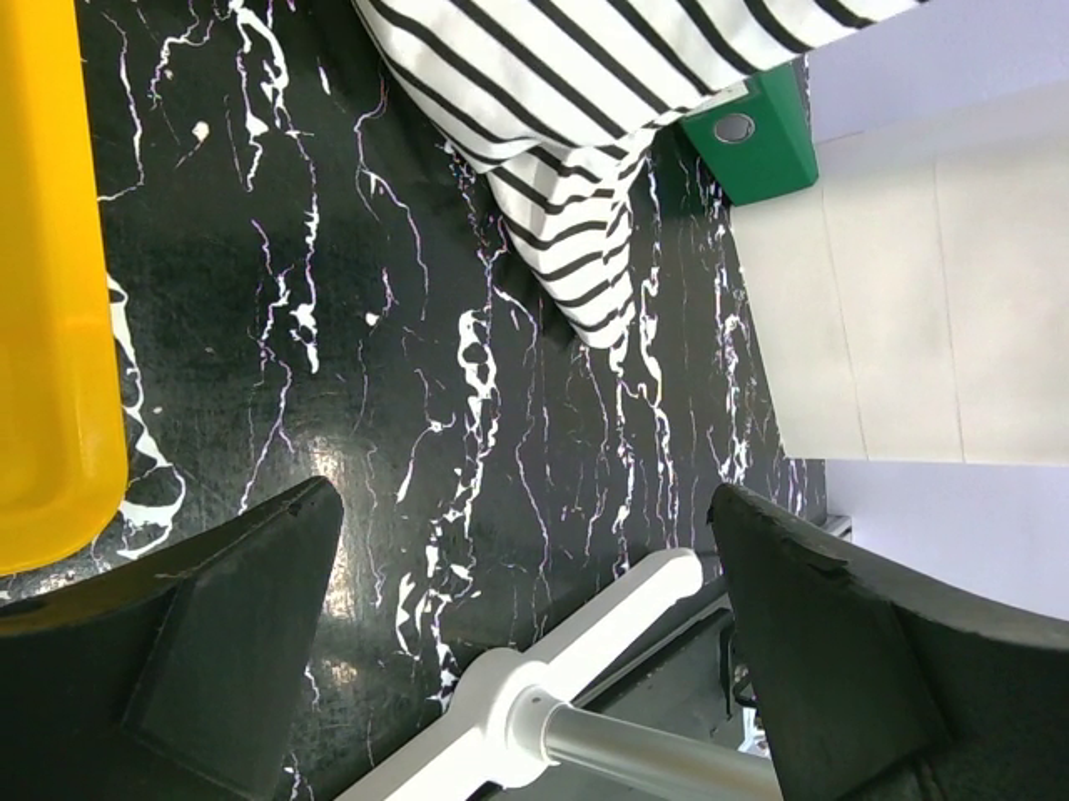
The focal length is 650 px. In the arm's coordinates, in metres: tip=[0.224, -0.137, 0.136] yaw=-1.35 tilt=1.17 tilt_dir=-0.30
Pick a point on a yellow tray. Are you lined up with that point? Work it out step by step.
Yellow tray: pixel (60, 413)
Going straight down, the gripper lands at: (252, 471)
Gap right in the picture ≈ -0.074 m
Gap up in the picture ≈ 0.016 m
Picture right, in the arm's axes = (cos(yaw), sin(yaw)) = (cos(-1.35), sin(-1.35)) = (0.219, -0.976)
Picture up, in the arm's axes = (-sin(yaw), cos(yaw)) = (0.976, 0.219)
Move = gap right × picture right + gap up × picture up = -0.074 × (0.219, -0.976) + 0.016 × (0.976, 0.219) = (-0.001, 0.076) m
Goal = tip + move = (0.224, -0.137) + (-0.001, 0.076) = (0.223, -0.061) m
Length of the move = √((-0.001)² + 0.076²) = 0.076 m
Lined up (within 0.02 m)? 0.076 ≥ 0.02, so no
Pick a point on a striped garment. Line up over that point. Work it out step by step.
Striped garment: pixel (552, 92)
Going straight down, the gripper lands at: (252, 471)
Gap right in the picture ≈ 0.073 m
Gap up in the picture ≈ 0.146 m
Picture right, in the arm's axes = (cos(yaw), sin(yaw)) = (cos(-1.35), sin(-1.35)) = (0.219, -0.976)
Picture up, in the arm's axes = (-sin(yaw), cos(yaw)) = (0.976, 0.219)
Move = gap right × picture right + gap up × picture up = 0.073 × (0.219, -0.976) + 0.146 × (0.976, 0.219) = (0.158, -0.039) m
Goal = tip + move = (0.224, -0.137) + (0.158, -0.039) = (0.382, -0.176) m
Length of the move = √(0.158² + (-0.039)²) = 0.163 m
Lined up before moving (within 0.02 m)? 0.163 ≥ 0.02, so no
